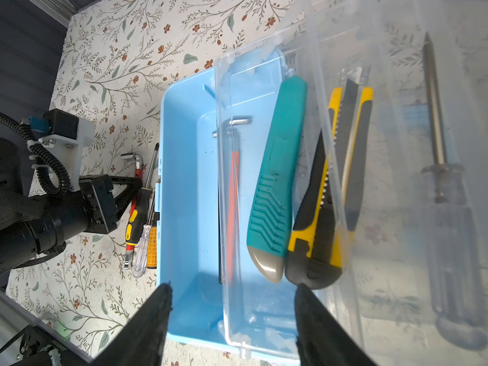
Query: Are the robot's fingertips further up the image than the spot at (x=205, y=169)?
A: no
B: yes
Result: A: no
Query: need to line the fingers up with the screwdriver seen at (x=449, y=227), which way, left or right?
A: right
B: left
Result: A: right
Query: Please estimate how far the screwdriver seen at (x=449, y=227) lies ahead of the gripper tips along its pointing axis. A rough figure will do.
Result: 13 millimeters
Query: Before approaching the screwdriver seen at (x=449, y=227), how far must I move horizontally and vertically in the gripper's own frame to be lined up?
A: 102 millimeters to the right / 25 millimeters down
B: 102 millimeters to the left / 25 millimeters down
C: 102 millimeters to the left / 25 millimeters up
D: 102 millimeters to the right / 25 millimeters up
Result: D: 102 millimeters to the right / 25 millimeters up
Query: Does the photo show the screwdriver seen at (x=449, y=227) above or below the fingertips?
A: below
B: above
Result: B: above
